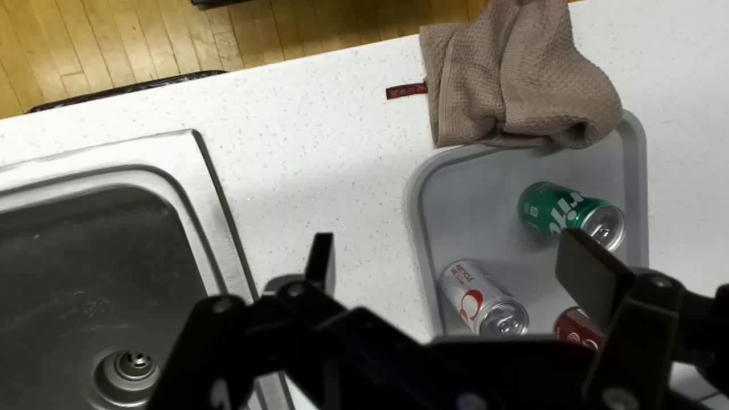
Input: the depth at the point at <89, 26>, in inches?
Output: That's 42.4 in.
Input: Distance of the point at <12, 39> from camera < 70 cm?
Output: No.
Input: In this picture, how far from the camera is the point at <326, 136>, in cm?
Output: Close to 43.3 cm.
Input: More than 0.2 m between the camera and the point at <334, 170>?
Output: Yes.
